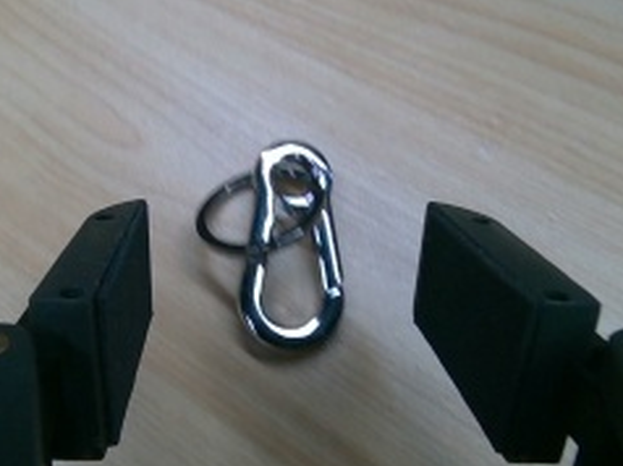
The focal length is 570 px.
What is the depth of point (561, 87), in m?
0.148
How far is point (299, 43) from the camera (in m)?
0.156
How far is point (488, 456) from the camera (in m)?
0.114
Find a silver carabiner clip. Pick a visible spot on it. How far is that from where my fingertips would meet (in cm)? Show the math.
Where the fingertips would meet: pixel (282, 258), depth: about 11.2 cm
Silver carabiner clip: pixel (294, 166), depth: about 13.8 cm
Forward = object depth - fingertip depth = 13.8 - 11.2 = 2.6 cm
Right of the fingertips: about 0.5 cm
Down from the fingertips: about -2.1 cm
Straight-line distance = sqrt(forward^2 + right^2 + down^2) = sqrt(2.6^2 + 0.5^2 + (-2.1)^2) = 3.4 cm
